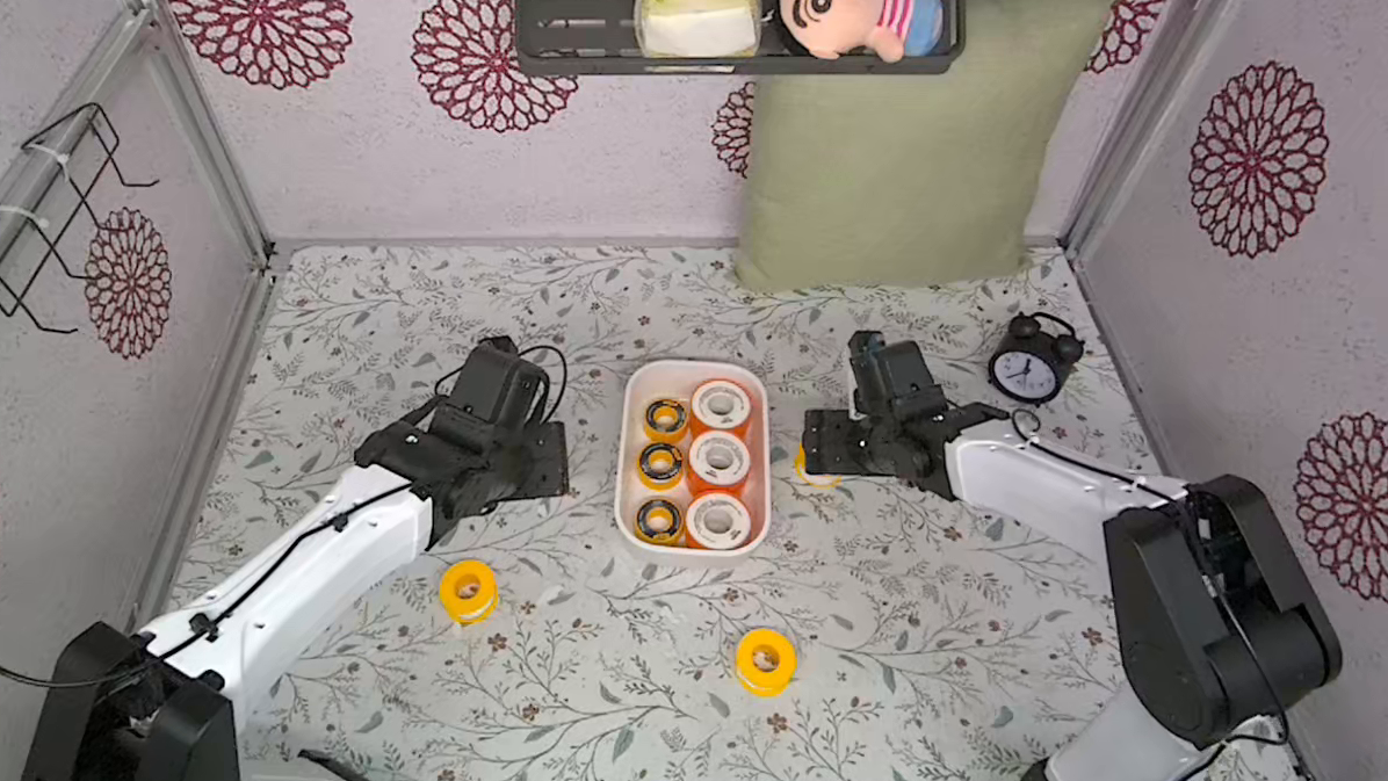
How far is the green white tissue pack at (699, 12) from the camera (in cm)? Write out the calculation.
Real span: about 13.2 cm
Endpoints: (637, 12), (761, 12)
Span in the image = 761 - 637 = 124 px
Focal length: about 860 px
Depth = focal length * real span / span in the image = 860 * 13.2 / 124 = 91.5 cm
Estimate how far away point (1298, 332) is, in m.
0.883
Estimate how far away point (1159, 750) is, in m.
0.540
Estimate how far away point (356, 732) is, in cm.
82.3
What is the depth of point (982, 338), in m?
1.133
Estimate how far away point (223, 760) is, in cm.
43.0
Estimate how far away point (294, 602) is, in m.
0.481
